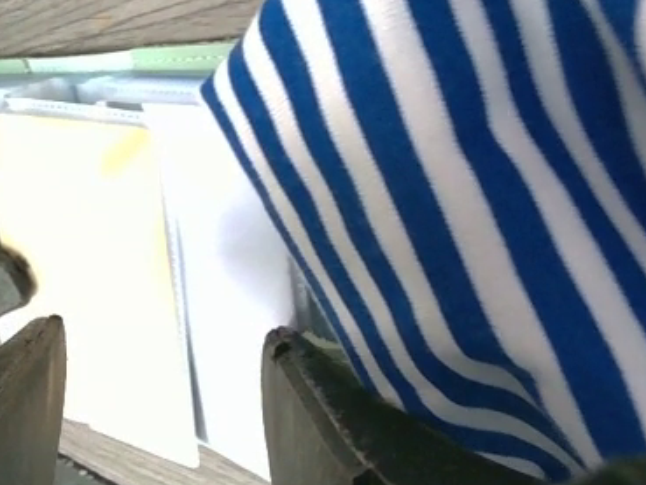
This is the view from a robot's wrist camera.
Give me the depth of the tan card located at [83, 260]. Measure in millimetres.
~180 millimetres.
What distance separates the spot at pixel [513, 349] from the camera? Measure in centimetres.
~8.3 centimetres.
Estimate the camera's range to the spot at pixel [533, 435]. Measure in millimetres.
~91 millimetres.
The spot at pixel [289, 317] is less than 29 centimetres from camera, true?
Yes.
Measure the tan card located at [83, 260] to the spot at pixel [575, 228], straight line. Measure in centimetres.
~12.8 centimetres.
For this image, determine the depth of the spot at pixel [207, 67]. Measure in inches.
~5.8 inches.
